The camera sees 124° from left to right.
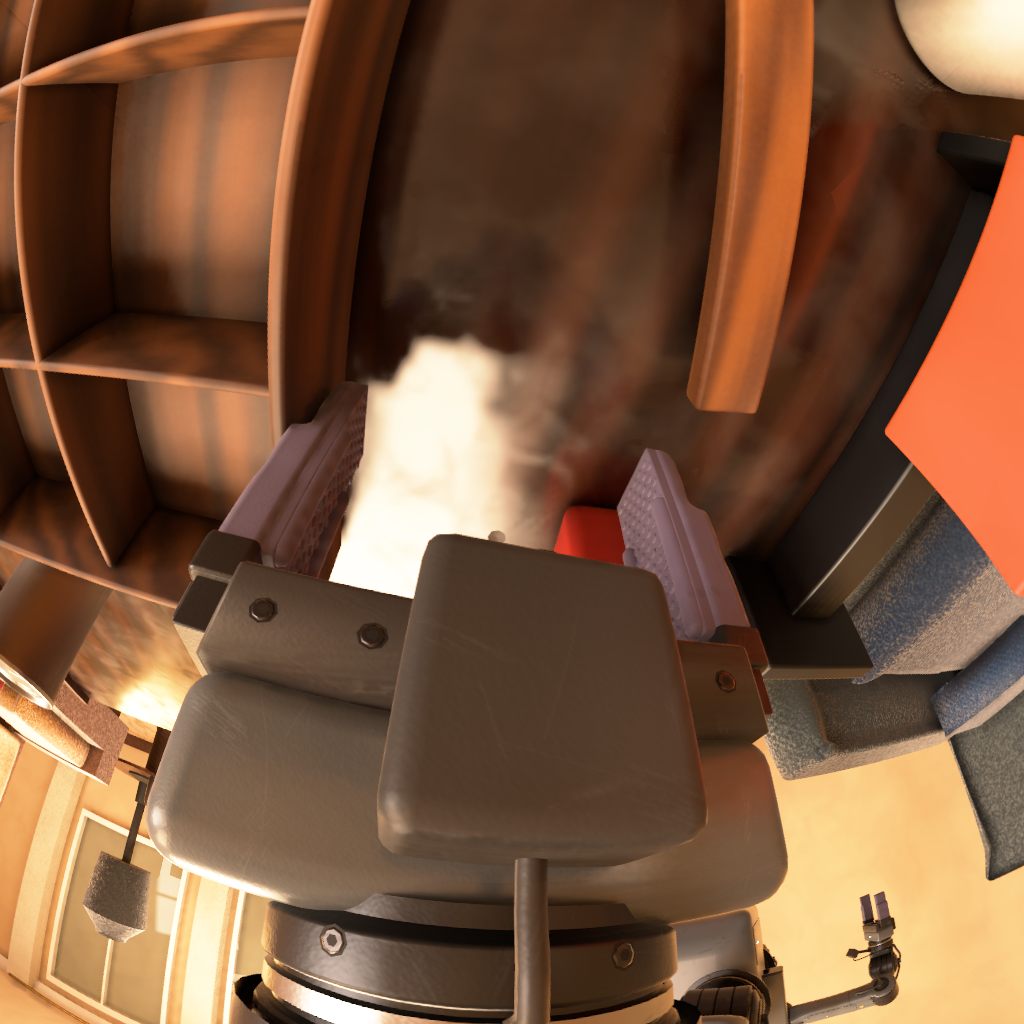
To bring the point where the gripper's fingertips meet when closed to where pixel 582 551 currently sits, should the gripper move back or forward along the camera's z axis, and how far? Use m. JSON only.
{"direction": "forward", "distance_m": 0.026}

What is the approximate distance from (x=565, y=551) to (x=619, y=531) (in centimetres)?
2.4

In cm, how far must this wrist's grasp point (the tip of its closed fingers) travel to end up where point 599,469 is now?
5.6

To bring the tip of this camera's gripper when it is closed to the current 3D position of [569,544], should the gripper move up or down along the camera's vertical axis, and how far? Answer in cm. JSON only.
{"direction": "down", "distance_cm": 3.4}

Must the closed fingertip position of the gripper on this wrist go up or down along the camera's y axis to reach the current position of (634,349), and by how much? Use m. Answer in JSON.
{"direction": "up", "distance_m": 0.038}

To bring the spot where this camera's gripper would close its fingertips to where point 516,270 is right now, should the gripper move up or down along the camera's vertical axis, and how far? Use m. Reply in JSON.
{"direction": "up", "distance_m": 0.059}

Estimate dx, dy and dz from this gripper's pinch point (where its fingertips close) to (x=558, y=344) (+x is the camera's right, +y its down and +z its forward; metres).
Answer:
(0.020, -0.038, 0.003)

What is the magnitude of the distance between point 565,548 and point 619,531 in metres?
0.024

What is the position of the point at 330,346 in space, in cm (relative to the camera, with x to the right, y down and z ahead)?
(-5.8, -5.3, 13.7)

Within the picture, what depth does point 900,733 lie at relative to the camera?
0.608 m

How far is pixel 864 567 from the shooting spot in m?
0.181

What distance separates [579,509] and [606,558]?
29 mm

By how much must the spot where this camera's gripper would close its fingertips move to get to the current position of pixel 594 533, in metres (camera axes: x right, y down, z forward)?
(0.037, 0.030, 0.034)

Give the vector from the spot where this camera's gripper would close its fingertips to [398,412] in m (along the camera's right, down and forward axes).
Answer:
(-0.041, -0.018, 0.021)

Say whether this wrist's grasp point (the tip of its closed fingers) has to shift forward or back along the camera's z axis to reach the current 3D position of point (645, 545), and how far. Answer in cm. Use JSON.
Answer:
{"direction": "back", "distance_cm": 1.8}

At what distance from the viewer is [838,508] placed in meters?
0.183

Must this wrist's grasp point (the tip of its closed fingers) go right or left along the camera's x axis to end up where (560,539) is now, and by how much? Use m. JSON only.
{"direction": "right", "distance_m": 0.025}

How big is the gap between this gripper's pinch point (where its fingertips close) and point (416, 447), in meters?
0.048

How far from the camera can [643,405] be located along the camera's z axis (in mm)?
176

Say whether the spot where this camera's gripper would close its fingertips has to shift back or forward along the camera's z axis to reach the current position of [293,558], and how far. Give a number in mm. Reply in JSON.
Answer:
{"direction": "back", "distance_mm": 60}
